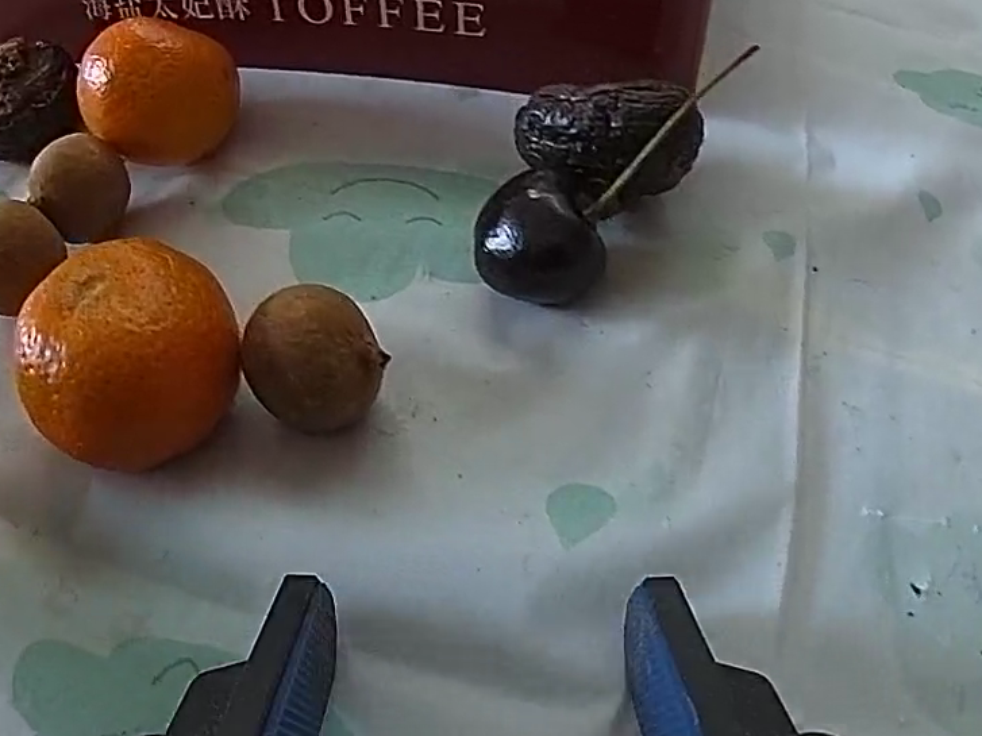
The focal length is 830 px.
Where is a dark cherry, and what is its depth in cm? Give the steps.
Location: (535, 247)
Edge pixels: (495, 193), (575, 302)
Apparent span = √((575 - 495)² + (302 - 193)²) = 135 px
Real span ≈ 2.6 cm
Depth = focal length · real span / apparent span = 830 · 2.6 / 135 = 16.0 cm
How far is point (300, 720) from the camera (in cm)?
9.9
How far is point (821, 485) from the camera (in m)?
0.14
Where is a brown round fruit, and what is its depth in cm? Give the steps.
Location: (311, 357)
Edge pixels: (274, 292), (348, 425)
Apparent span = √((348 - 274)² + (425 - 292)²) = 152 px
Real span ≈ 2.6 cm
Depth = focal length · real span / apparent span = 830 · 2.6 / 152 = 14.2 cm
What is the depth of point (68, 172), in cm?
16.2
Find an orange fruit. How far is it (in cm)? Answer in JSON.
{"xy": [130, 332], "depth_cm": 12.5}
